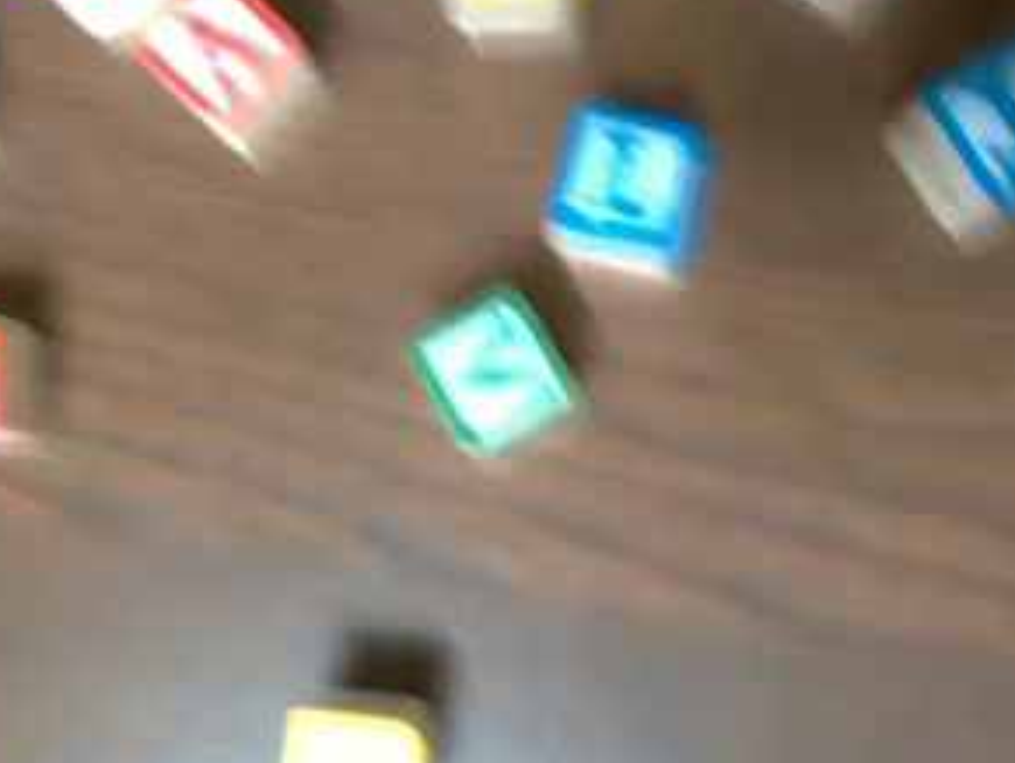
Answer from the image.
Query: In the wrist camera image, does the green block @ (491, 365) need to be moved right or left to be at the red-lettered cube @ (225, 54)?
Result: left
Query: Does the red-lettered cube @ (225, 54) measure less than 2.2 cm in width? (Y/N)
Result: N
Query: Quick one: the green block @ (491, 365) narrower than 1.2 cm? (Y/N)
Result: N
